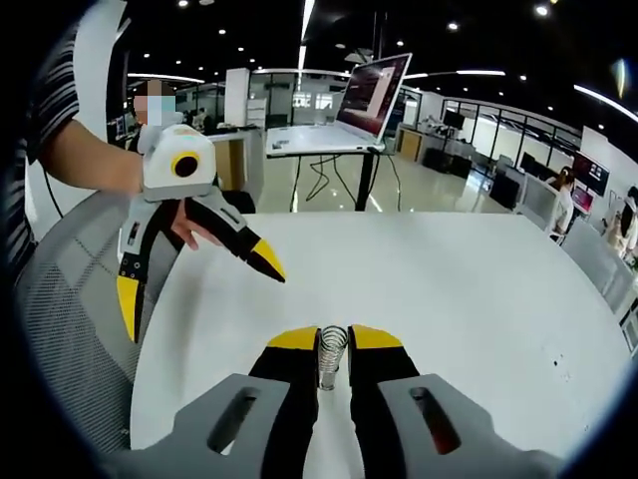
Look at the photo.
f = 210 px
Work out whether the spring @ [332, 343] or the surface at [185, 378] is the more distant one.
the surface at [185, 378]
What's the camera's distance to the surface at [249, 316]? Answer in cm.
23.5cm
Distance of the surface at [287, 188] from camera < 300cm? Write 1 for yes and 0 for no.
1
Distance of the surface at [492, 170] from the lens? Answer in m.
3.814m
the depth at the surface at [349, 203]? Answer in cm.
228.6cm
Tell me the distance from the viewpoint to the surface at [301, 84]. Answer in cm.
428.0cm
